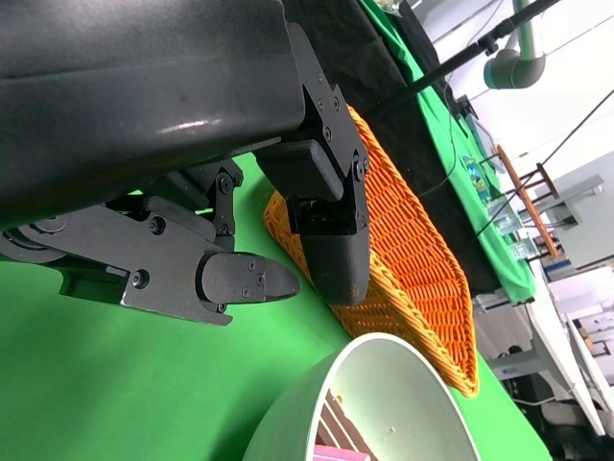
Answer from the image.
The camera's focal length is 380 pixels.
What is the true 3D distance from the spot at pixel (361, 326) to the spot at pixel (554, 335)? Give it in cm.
The distance from the spot at pixel (361, 326) to the spot at pixel (554, 335) is 121.8 centimetres.
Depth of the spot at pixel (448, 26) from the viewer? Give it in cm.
The distance between the lens and the spot at pixel (448, 26) is 152.0 centimetres.
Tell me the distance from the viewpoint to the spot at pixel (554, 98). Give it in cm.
The range from the camera to the spot at pixel (554, 98) is 164.2 centimetres.
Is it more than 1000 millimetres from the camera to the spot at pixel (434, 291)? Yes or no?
no
